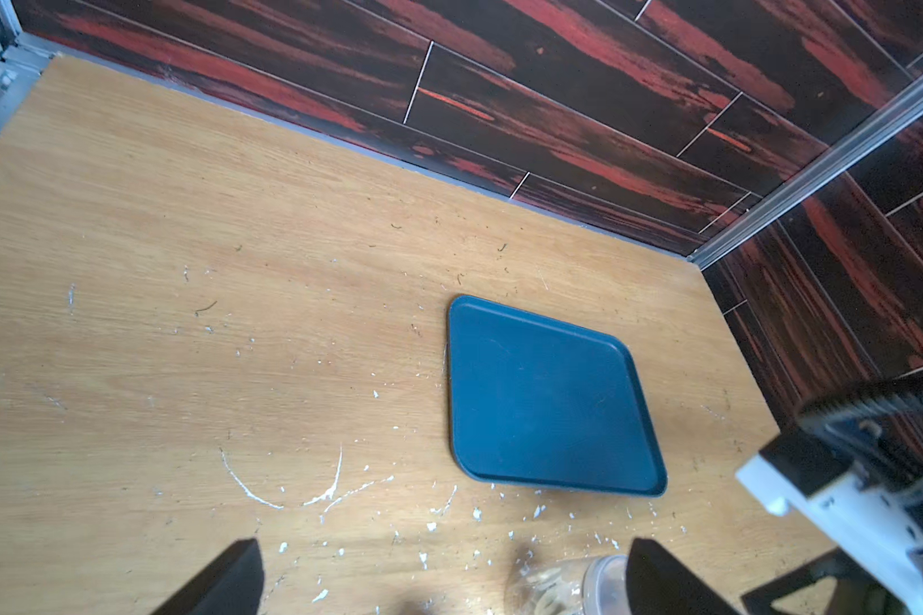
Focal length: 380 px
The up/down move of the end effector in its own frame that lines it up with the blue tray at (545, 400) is 19 cm down.
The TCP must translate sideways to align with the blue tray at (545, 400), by 14 cm to the right.
